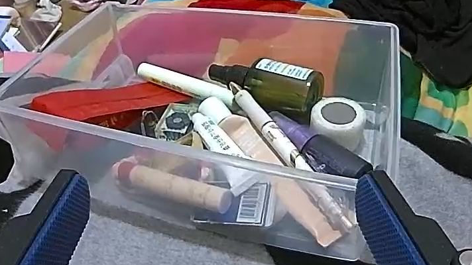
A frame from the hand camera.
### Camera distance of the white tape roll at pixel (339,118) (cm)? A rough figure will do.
28 cm

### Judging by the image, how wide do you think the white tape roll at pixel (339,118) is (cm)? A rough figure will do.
4 cm

